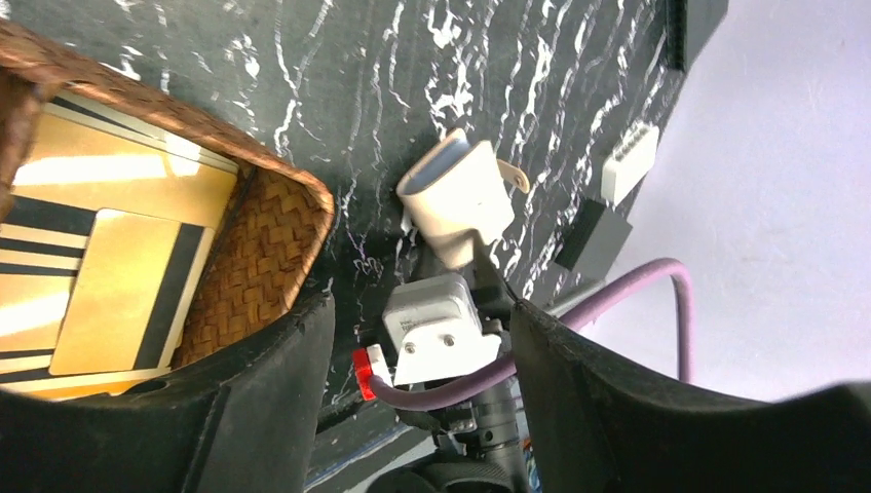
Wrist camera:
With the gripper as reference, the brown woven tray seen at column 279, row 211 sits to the left.
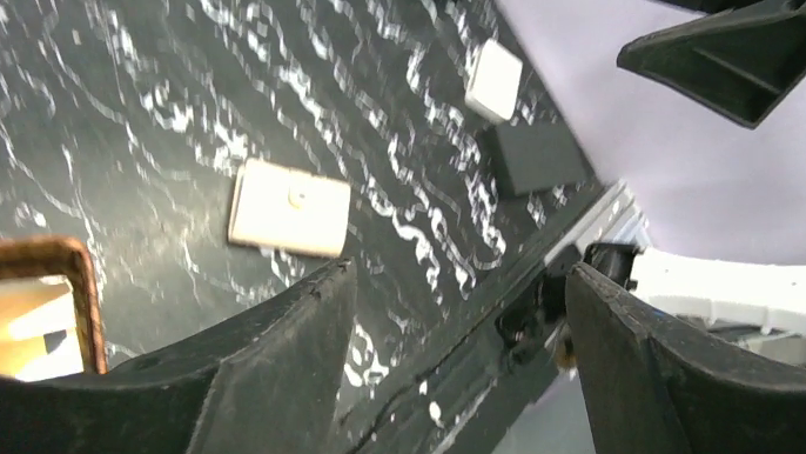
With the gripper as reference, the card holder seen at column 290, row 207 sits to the left.
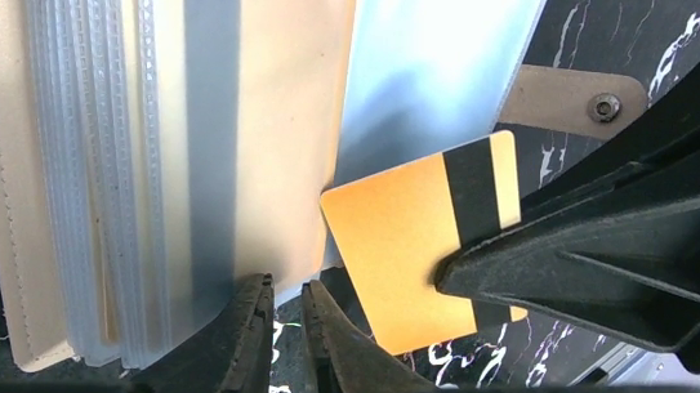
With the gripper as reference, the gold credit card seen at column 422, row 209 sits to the right.
